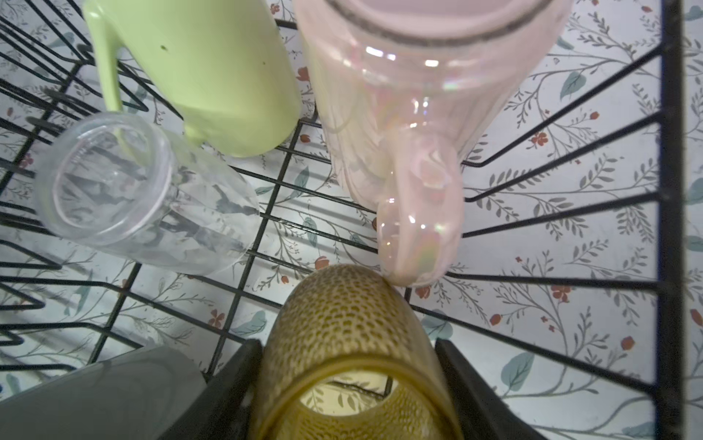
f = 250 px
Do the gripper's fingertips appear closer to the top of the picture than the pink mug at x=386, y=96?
No.
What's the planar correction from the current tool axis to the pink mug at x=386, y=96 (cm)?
You'd move 1.0cm right and 8.5cm up.
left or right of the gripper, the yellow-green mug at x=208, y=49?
The answer is left.
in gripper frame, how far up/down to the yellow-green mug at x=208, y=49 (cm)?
You'd move 10.2cm up.
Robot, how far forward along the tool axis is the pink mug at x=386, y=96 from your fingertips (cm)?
Something like 1.5cm.
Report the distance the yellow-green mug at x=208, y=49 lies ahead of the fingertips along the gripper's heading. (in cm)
I'd say 7.6cm.
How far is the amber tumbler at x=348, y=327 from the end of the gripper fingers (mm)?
roughly 32mm
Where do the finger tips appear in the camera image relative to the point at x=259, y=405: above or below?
In the camera image, the finger tips are above the point at x=259, y=405.
